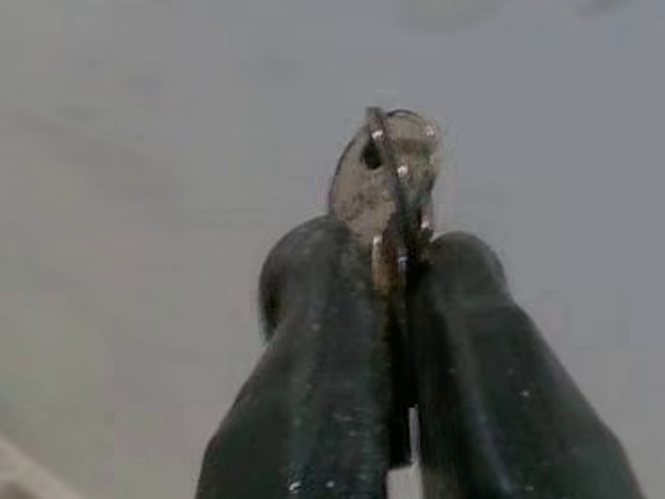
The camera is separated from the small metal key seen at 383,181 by 10.0 centimetres.
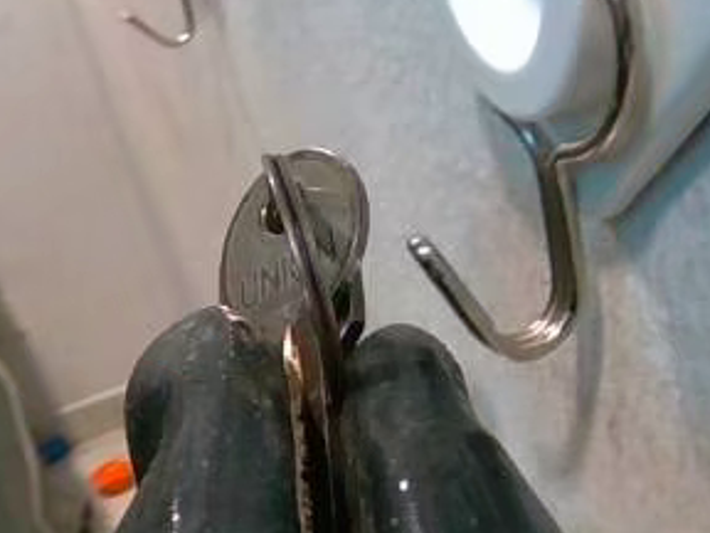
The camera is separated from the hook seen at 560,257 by 13.0 centimetres.
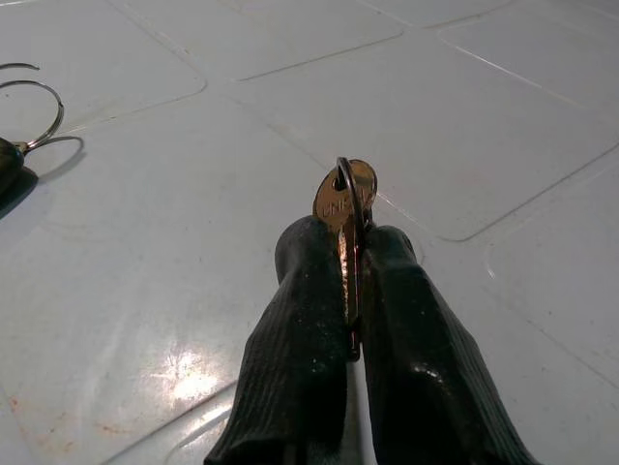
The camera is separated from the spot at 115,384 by 9.1 centimetres.
